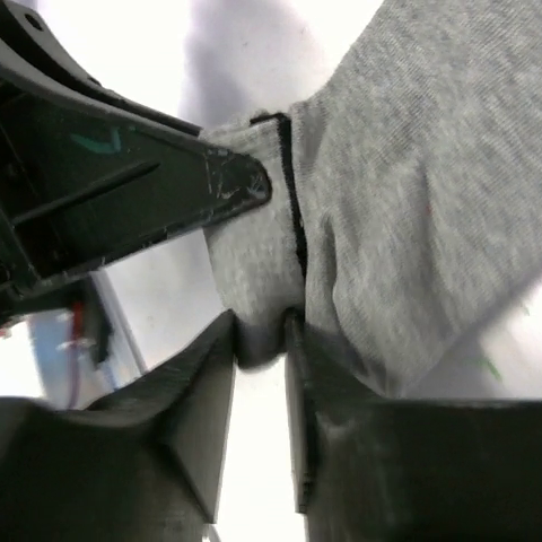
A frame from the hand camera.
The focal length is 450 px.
> Tell me the gap between the fingertips and the grey sock at <460, 149>. No need to be exact. Tell me briefly.
roughly 3 in
